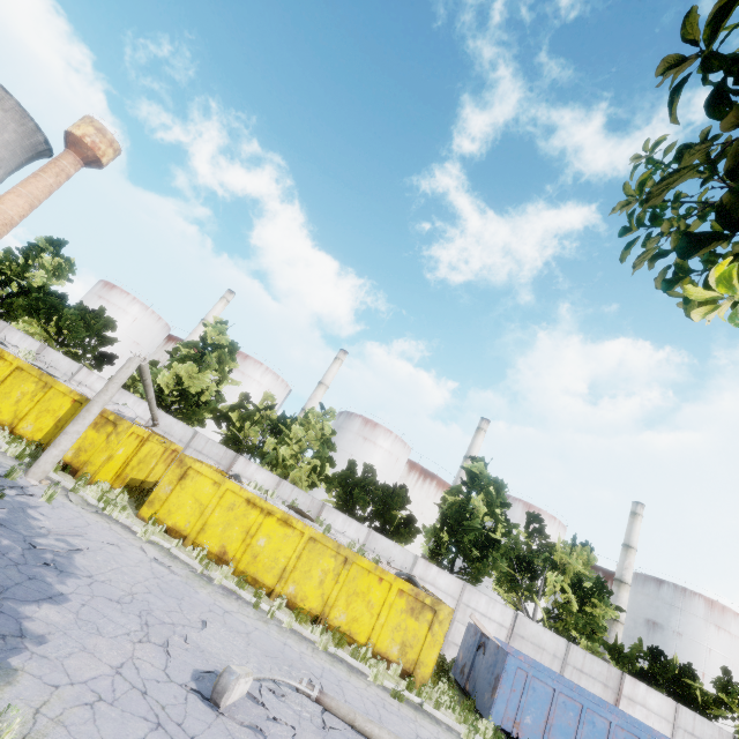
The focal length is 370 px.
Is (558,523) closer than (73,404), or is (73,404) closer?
(73,404)

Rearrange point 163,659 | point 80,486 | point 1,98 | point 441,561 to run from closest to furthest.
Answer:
1. point 163,659
2. point 80,486
3. point 441,561
4. point 1,98

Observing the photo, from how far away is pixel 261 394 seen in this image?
183 ft

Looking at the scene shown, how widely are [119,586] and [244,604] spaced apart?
13.7 ft

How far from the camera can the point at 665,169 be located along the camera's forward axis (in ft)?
8.54

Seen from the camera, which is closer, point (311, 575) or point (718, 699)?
point (311, 575)

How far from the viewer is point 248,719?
593 cm

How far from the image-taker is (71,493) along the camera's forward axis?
11.7 meters

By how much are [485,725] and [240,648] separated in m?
9.11

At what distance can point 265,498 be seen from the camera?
1539 centimetres

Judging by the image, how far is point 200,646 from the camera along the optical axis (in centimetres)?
736

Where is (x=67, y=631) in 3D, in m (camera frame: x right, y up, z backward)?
(-4.68, -4.05, -5.73)

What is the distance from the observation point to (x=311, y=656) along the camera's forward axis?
32.8ft

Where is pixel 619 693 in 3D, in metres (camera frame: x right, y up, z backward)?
(12.45, -16.13, -18.41)

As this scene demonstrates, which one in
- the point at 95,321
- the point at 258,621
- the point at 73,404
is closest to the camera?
the point at 258,621

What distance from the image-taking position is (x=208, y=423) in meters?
51.7

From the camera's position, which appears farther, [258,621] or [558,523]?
[558,523]

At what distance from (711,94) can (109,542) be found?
516 inches

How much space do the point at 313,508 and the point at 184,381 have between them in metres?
12.4

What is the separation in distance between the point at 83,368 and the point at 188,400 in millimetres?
6331

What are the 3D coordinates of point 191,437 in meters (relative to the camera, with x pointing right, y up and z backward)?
(-10.51, -3.98, -21.77)

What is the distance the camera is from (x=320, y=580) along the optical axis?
43.2 feet

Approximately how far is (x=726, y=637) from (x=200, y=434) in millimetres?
66444
